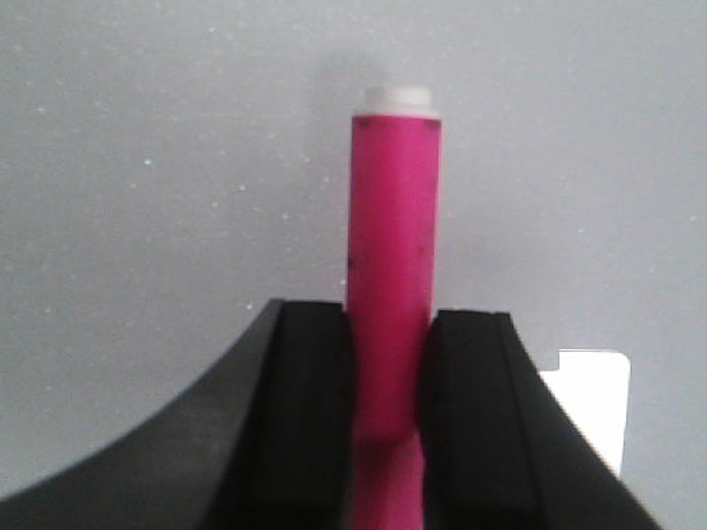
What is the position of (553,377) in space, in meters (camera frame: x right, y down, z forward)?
(0.041, 0.023, 0.141)

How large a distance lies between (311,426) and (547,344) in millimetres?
69

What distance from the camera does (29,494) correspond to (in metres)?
0.07

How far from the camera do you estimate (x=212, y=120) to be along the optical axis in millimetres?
121

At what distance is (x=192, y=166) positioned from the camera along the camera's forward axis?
12.2 centimetres

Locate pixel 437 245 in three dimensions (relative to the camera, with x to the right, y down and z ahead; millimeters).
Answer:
(17, -4, 134)

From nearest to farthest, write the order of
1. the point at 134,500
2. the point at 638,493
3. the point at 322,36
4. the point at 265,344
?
1. the point at 134,500
2. the point at 265,344
3. the point at 322,36
4. the point at 638,493

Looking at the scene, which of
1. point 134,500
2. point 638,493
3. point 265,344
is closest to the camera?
point 134,500

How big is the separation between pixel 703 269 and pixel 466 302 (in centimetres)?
5.1

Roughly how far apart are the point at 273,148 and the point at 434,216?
0.04m

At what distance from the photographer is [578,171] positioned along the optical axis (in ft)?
0.44

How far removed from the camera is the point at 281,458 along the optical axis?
0.08m

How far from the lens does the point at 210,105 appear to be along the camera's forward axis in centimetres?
12.0

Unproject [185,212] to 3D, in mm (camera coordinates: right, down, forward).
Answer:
(-30, -10, 123)

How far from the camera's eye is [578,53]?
0.13 m

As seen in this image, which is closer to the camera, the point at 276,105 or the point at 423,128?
the point at 423,128

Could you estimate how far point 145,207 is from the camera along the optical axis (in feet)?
0.40

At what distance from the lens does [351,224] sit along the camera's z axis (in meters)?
0.11

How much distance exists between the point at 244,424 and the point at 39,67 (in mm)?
73

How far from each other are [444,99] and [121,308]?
0.07m

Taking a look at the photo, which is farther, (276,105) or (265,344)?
(276,105)

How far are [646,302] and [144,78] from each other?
107 mm

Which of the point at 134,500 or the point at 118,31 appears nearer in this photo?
the point at 134,500
